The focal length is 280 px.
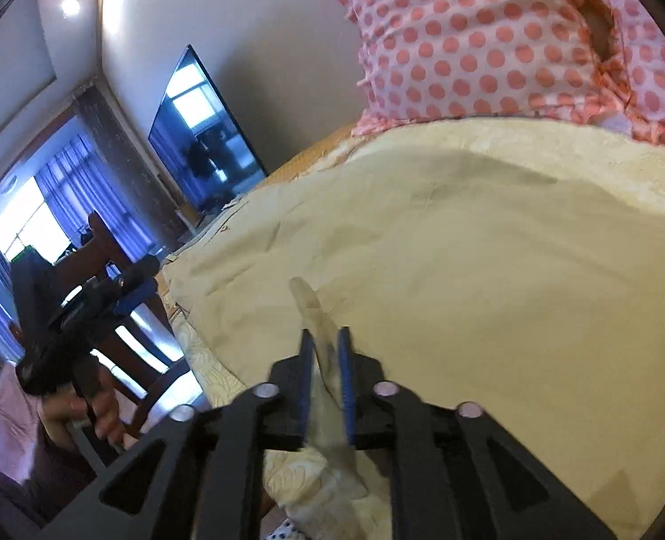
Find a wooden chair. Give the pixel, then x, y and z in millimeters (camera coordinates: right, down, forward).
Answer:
(108, 243), at (-615, -75, 570)

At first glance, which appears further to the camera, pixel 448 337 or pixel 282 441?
pixel 448 337

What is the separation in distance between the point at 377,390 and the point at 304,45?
0.818 meters

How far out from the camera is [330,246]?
20.7cm

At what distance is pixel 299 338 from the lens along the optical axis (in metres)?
0.152

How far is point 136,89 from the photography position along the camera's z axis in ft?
4.786

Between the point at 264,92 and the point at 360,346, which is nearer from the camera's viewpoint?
the point at 360,346

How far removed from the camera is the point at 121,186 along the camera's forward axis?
251.3cm

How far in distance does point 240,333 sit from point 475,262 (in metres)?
0.157

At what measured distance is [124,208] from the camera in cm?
262.6

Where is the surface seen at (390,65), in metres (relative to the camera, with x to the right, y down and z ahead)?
(0.103, -0.350, 0.368)

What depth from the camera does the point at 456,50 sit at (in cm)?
27.5

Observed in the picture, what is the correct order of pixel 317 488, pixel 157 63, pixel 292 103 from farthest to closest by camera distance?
pixel 157 63 → pixel 292 103 → pixel 317 488

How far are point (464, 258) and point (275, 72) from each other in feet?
2.861

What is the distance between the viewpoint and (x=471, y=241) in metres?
0.150

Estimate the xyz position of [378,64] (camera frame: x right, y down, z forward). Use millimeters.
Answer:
(85, -368, 387)

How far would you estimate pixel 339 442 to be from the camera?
97 mm

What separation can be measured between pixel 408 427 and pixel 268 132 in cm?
108.4
